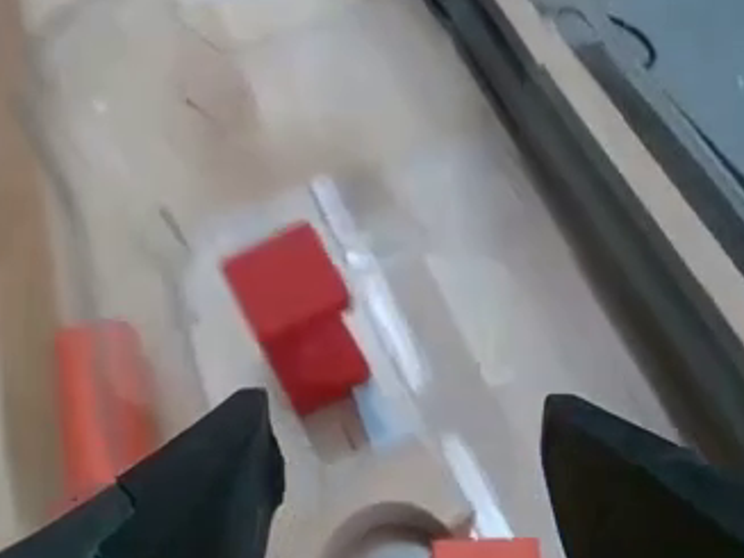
Q: If the picture loses rows of pixels from its top, does the orange bar outlast the red block at (x=296, y=315)?
A: yes
Q: To spot the orange bar near the beginning of an edge-to-edge sweep of the photo, should the sweep begin at the left or right edge?
A: left
Q: To find the orange bar in the image after spotting the red block at (x=296, y=315), should I look left or right?
A: left
